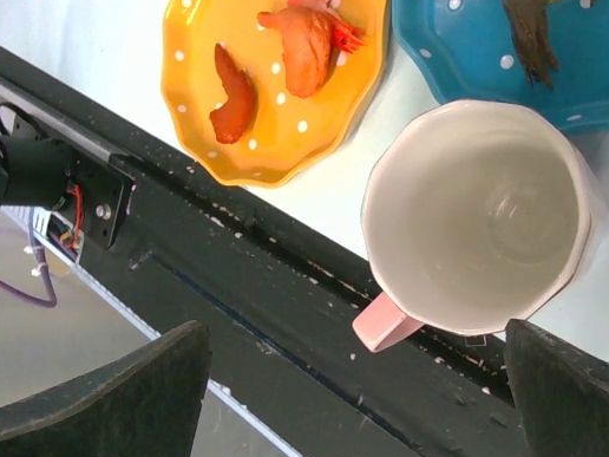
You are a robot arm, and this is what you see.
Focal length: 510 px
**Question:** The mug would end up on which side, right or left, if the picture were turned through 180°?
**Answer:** left

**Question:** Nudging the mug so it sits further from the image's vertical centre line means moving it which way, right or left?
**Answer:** right

